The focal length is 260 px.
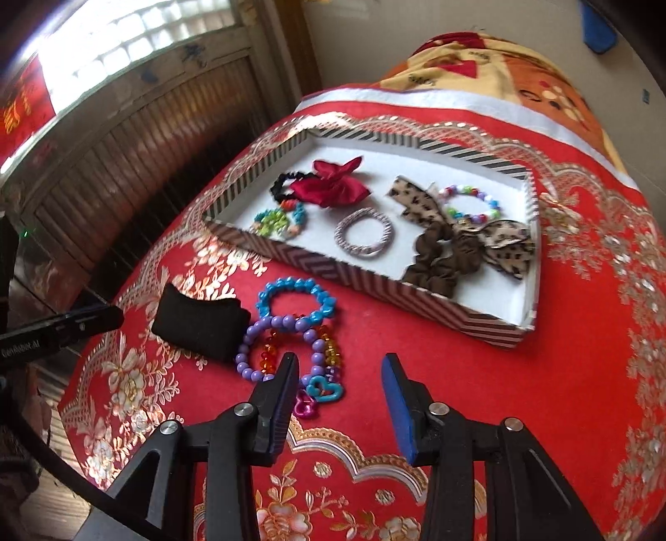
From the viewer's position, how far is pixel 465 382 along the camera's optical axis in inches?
6.00

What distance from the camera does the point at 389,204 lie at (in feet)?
0.841

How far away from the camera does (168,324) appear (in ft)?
0.632

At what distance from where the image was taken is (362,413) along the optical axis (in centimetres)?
15.6

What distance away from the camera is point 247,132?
534 millimetres

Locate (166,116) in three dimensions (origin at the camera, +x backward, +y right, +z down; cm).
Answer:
(-33.0, -33.3, -35.2)

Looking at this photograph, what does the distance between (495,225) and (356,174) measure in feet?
0.611

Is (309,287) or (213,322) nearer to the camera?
(213,322)

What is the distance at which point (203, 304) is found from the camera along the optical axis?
192 millimetres

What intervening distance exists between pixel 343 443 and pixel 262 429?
0.333 ft

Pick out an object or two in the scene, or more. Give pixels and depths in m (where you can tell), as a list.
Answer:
- purple bead bracelet [279,345]
- striped box [349,266]: 0.177 m
- blue bead bracelet [295,301]
- teal heart charm [324,388]: 0.164 m
- pastel bead bracelet [470,206]
- pink charm [303,405]: 0.162 m

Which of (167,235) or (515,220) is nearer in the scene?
(515,220)

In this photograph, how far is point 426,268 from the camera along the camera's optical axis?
0.612 feet

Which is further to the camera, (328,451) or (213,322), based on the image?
(213,322)

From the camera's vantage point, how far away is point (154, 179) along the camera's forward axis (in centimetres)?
37.3

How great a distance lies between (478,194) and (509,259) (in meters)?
0.111

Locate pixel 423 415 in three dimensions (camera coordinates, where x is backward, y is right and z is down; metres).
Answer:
(-0.072, 0.028, 0.039)

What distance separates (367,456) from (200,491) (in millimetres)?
134
